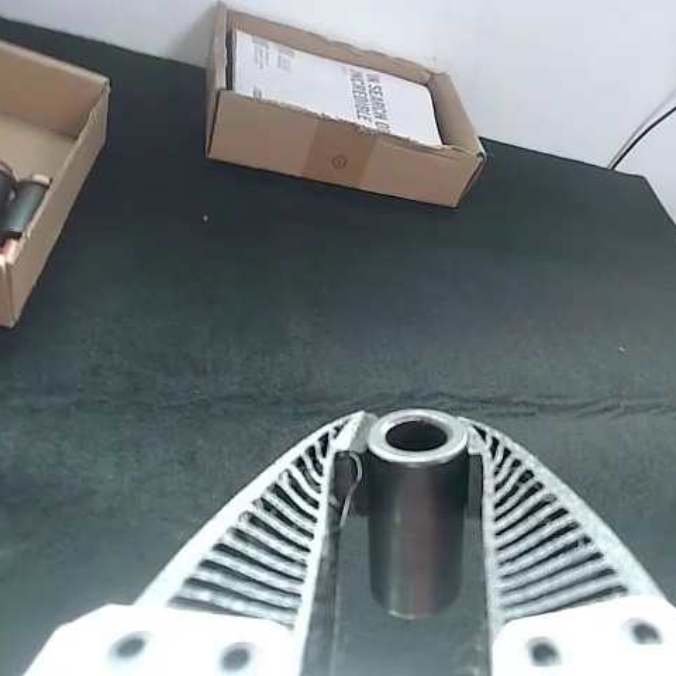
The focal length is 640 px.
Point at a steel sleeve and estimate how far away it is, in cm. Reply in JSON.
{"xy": [413, 521], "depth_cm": 12.0}
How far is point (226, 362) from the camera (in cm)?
33.1
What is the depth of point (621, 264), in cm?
56.4
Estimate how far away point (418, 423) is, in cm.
12.8
